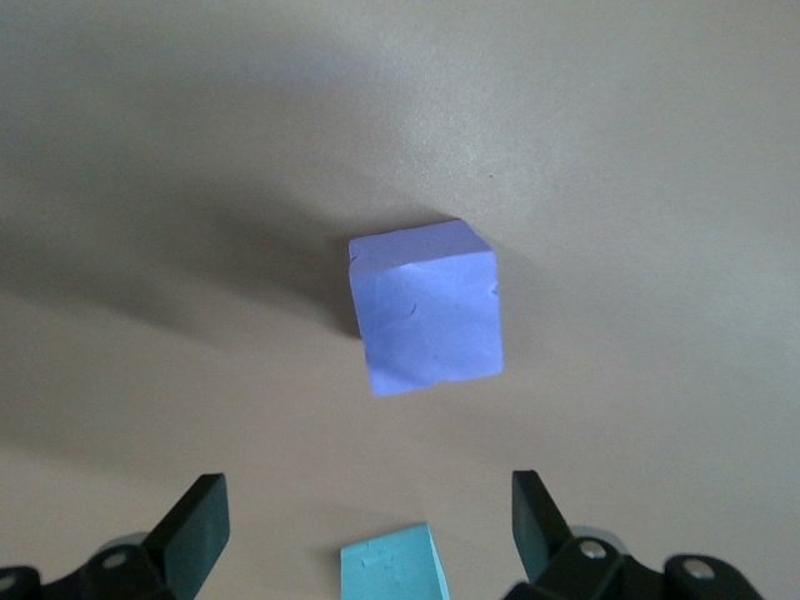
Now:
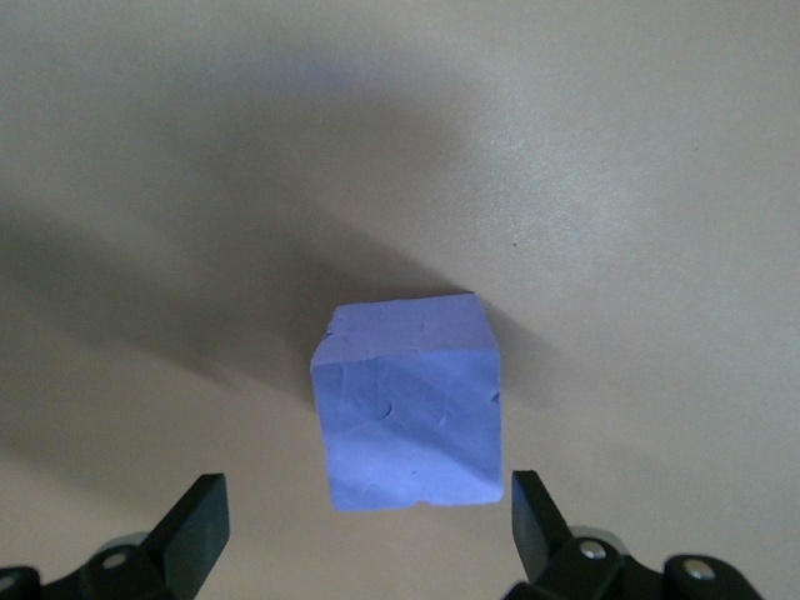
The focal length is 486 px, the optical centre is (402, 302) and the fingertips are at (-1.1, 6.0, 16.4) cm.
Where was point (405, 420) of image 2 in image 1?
[426, 315]
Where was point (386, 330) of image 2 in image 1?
[400, 249]
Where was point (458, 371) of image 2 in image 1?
[465, 271]
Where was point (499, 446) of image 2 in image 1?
[500, 328]
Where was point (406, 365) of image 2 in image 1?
[425, 270]
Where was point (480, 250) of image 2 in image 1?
[463, 183]
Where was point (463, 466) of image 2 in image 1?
[472, 348]
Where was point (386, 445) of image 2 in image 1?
[413, 337]
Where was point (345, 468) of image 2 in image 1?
[381, 359]
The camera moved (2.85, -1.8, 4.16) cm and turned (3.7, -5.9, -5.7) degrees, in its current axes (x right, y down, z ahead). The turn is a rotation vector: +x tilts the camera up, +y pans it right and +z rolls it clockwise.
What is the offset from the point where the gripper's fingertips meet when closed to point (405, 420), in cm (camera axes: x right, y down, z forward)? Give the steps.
In image 1: (426, 315)
Lens distortion: small
Without the rotation = (426, 315) rotated by (-3.7, 5.9, 5.7) degrees = (474, 352)
Shift in x = 474 − 405 = 69 px
Pixels from centre = 474 − 402 = 72 px
Depth = (focal length × move right − pixels from centre × move ahead) ÷ shift = (486 × 2.85 − 72 × 4.16) ÷ 69 = (1385.1 − 299.52) ÷ 69 = 1085.58 ÷ 69 = 15.7 cm
Right of the camera = (x − centre x) × depth ÷ focal length = (405 − 402) × 15.7 ÷ 486 = 0.1 cm
Down from the camera = (y − centre y) × depth ÷ focal length = (420 − 302) × 15.7 ÷ 486 = 3.8 cm
From the fingertips = (right, down, depth) − fingertips = (0.1, 3.8, 15.7) − (-1.1, 6.0, 16.4) = (1.2, -2.2, -0.7) cm
Between the fingers? no
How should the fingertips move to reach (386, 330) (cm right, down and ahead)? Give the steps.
In image 1: (400, 249)
Lens distortion: small
Without the rotation = (400, 249) rotated by (-3.7, 5.9, 5.7) degrees = (454, 283)
Shift in x = 454 − 386 = 68 px
Pixels from centre = 454 − 402 = 52 px
Depth = (focal length × move right − pixels from centre × move ahead) ÷ shift = (486 × 2.85 − 52 × 4.16) ÷ 68 = (1385.1 − 216.32) ÷ 68 = 1168.78 ÷ 68 = 17.2 cm
Right of the camera = (x − centre x) × depth ÷ focal length = (386 − 402) × 17.2 ÷ 486 = -0.6 cm
Down from the camera = (y − centre y) × depth ÷ focal length = (330 − 302) × 17.2 ÷ 486 = 1.0 cm
From the fingertips = (right, down, depth) − fingertips = (-0.6, 1.0, 17.2) − (-1.1, 6.0, 16.4) = (0.5, -5.0, 0.8) cm
Between the fingers? no
